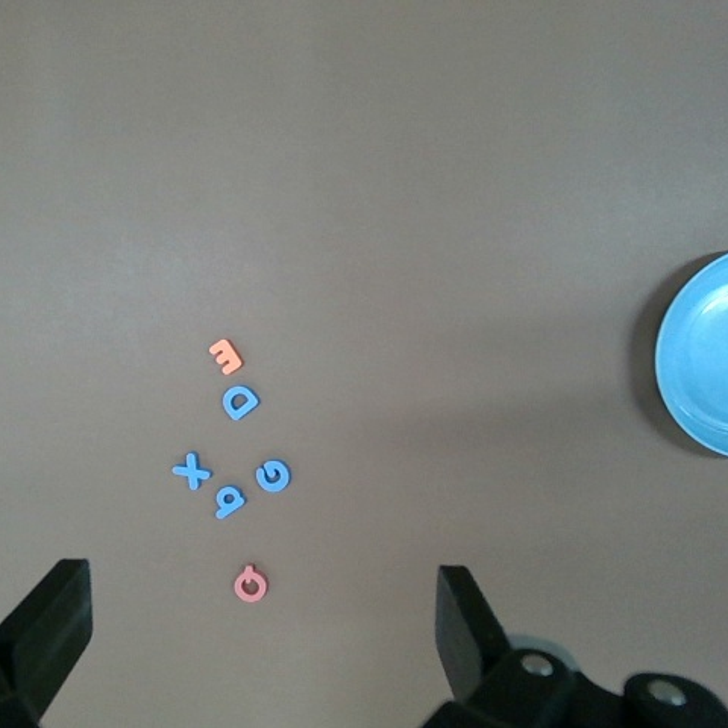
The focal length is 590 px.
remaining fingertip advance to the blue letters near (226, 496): 43cm
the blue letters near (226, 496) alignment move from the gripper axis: left: 7cm; down: 10cm
